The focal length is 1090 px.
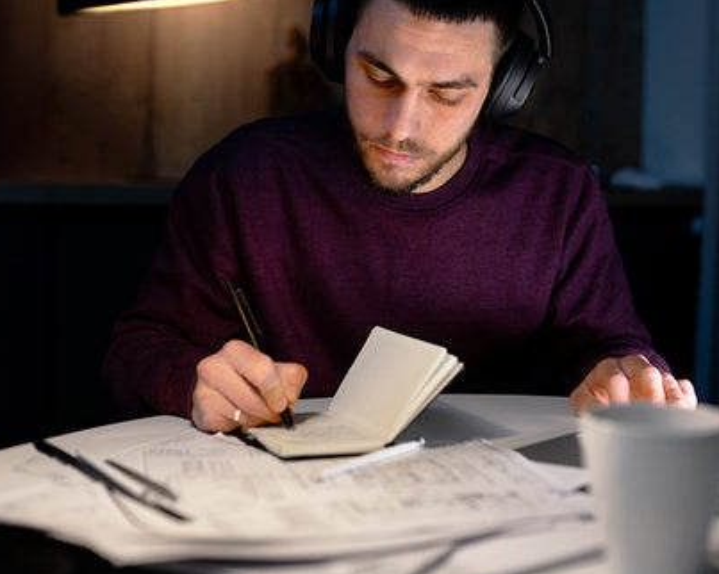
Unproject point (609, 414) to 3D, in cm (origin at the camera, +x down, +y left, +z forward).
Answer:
(7, -14, 62)

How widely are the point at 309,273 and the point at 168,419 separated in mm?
443

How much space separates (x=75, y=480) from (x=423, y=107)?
75 centimetres

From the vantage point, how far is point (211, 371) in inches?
37.0

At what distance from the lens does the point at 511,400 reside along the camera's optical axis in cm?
115

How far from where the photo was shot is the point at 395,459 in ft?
2.72

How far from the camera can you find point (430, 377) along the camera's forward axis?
0.94 meters

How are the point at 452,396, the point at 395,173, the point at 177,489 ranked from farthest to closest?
1. the point at 395,173
2. the point at 452,396
3. the point at 177,489

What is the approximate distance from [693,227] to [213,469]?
2450 millimetres

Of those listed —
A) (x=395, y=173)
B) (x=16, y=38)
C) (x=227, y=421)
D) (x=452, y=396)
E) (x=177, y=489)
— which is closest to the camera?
(x=177, y=489)

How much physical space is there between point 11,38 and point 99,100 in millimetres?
262

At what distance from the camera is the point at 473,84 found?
137cm

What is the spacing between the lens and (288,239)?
4.79 feet

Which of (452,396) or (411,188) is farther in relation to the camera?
(411,188)

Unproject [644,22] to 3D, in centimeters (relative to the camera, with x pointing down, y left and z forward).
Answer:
(-79, -85, 321)

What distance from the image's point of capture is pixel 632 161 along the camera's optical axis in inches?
129

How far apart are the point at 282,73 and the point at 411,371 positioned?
7.33 ft

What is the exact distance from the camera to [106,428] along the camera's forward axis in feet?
3.28

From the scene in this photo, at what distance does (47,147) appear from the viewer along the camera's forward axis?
9.22 feet

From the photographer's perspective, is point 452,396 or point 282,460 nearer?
point 282,460

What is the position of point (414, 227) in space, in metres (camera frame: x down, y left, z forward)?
(-0.08, -0.07, 1.44)

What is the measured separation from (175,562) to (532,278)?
96cm

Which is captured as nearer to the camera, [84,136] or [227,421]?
[227,421]
